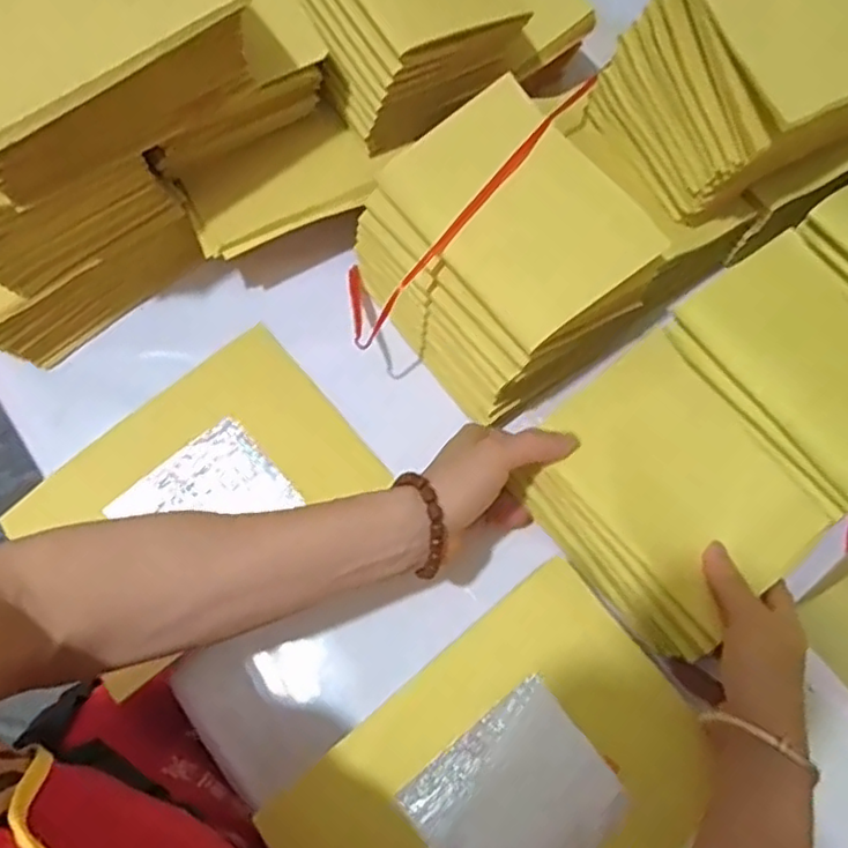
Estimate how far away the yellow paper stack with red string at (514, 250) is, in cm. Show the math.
Edge pixels: (405, 149), (588, 362)
True span ≈ 19.1 cm
Span in the image = √((588 - 405)² + (362 - 149)²) = 281 px
Focal length ≈ 730 px
Distance = focal length · true span / span in the image = 730 · 19.1 / 281 = 49.6 cm
